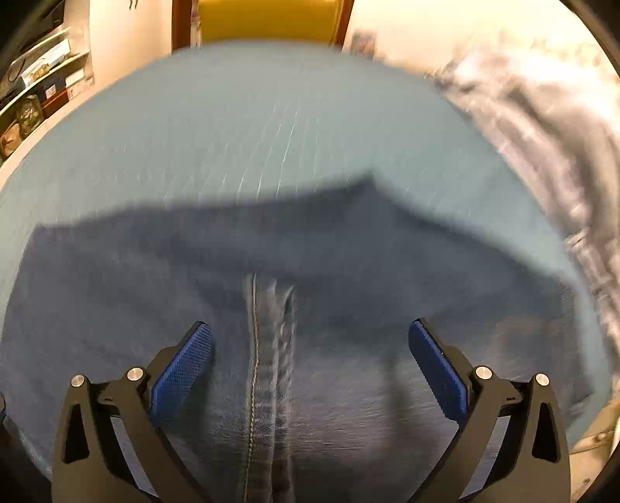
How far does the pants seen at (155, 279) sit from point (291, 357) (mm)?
roughly 101 mm

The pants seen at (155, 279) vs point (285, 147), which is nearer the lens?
the pants seen at (155, 279)

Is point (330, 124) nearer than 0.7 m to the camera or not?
yes

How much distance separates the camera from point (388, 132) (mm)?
roughly 338 mm

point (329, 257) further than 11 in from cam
no

